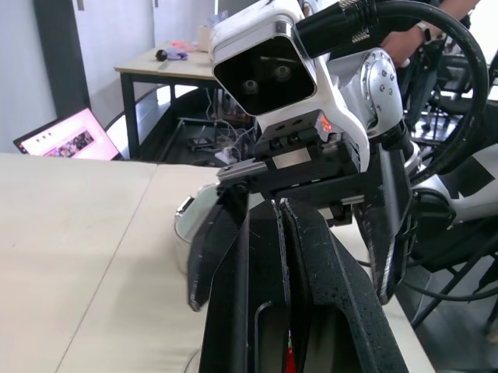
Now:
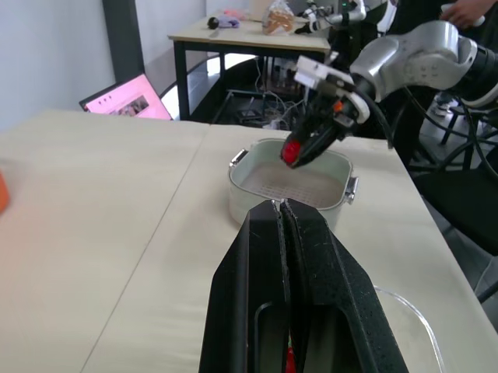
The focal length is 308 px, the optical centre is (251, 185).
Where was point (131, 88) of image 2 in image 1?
[74, 123]
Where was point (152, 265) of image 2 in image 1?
[94, 329]
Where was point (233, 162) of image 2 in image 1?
[179, 211]
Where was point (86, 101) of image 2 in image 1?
[22, 139]
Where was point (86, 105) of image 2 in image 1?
[22, 144]
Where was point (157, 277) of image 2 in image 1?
[100, 343]
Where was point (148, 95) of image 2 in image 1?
[92, 129]
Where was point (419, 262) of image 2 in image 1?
hidden
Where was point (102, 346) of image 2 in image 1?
out of view
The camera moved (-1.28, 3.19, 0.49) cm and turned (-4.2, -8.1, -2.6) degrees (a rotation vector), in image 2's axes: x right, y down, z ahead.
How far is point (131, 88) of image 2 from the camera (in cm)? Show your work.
In image 1: (74, 123)
Lens distortion: small
Without the rotation = (74, 123) rotated by (4.2, 8.1, 2.6) degrees = (129, 97)
Disparity in y = 97 - 88 = 9 px, too small to triangulate
Depth ≈ 99.0 cm
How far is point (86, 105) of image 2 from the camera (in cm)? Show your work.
In image 1: (22, 144)
Lens distortion: small
Without the rotation = (22, 144) rotated by (4.2, 8.1, 2.6) degrees = (84, 117)
Disparity in y = 117 - 105 = 12 px
Pixels from centre = 117 - 185 = -68 px
Depth = (focal length * move down - pixels from centre * move ahead) / disparity = (308 * 3.19 - (-68) * 0.49) / 12 = (982.52 - (-33.32)) / 12 = 1015.84 / 12 = 84.7 cm
